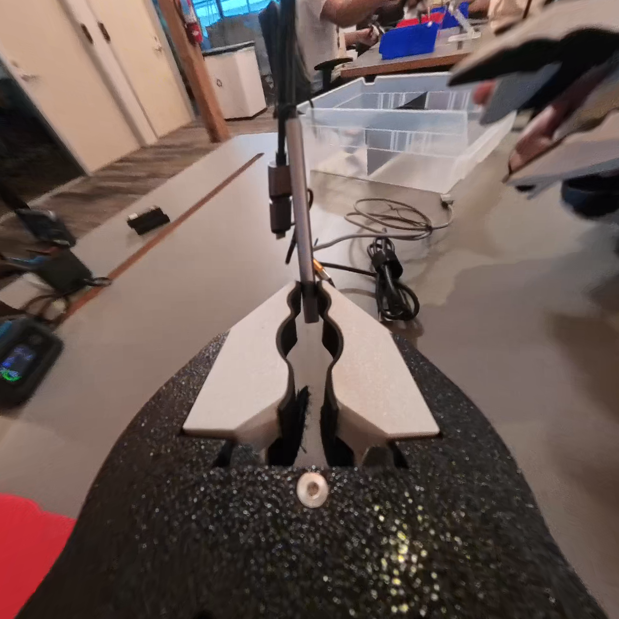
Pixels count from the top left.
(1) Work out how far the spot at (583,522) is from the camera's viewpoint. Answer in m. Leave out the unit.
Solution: 0.14
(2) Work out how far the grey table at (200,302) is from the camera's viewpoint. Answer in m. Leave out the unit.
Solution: 0.30
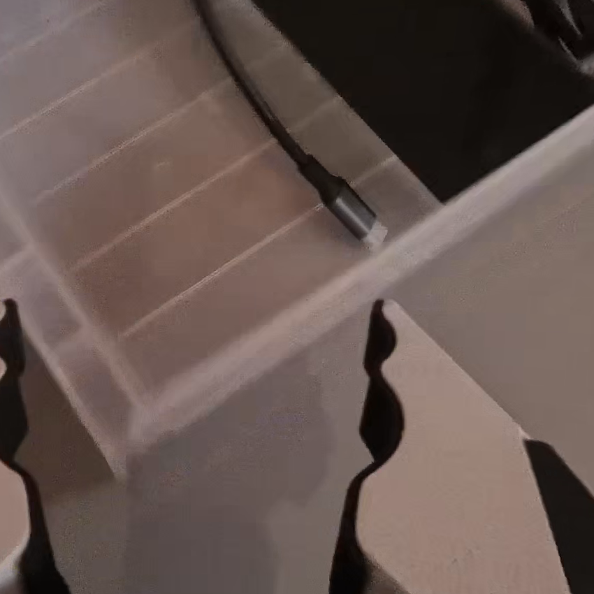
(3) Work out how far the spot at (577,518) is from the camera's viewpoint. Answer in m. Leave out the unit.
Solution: 0.08
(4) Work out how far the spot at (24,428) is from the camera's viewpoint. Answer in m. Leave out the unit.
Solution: 0.11
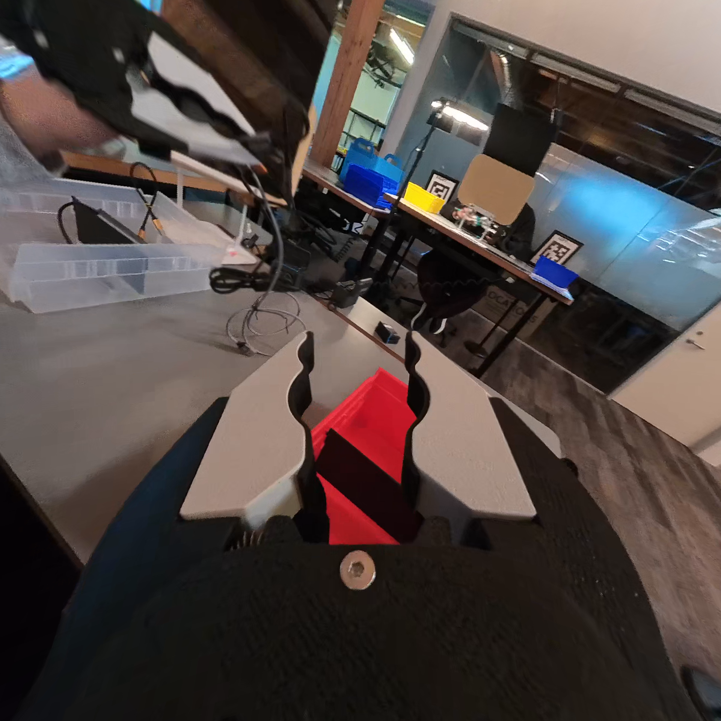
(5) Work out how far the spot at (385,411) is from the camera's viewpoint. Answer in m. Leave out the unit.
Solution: 0.46
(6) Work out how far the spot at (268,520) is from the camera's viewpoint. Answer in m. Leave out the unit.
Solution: 0.06
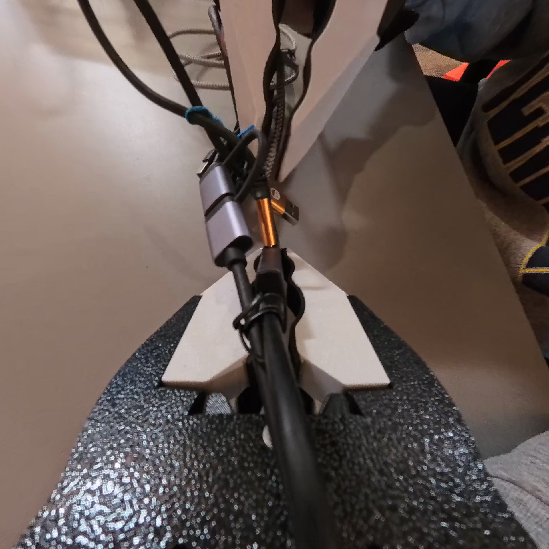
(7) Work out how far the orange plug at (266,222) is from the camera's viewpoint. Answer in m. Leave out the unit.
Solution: 0.10
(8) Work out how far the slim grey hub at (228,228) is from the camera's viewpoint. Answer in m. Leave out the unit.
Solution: 0.08
